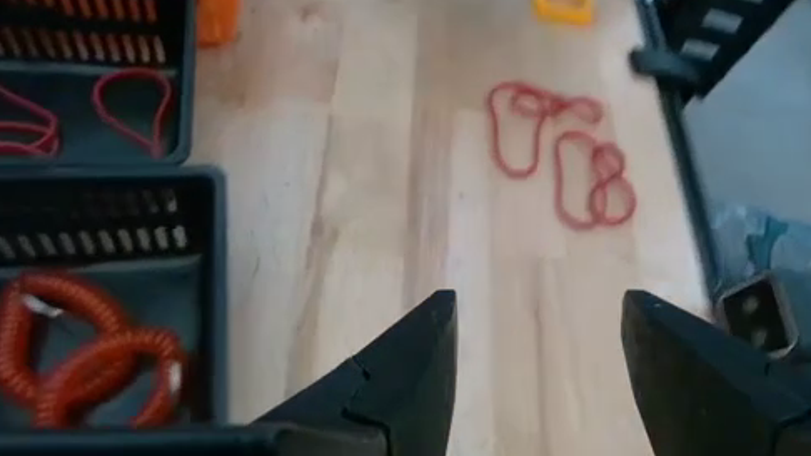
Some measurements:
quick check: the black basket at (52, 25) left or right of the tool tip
Left.

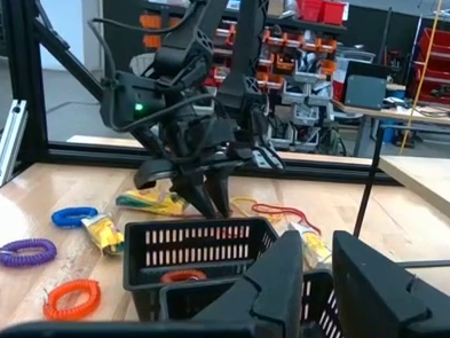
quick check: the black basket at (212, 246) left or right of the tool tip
Left.

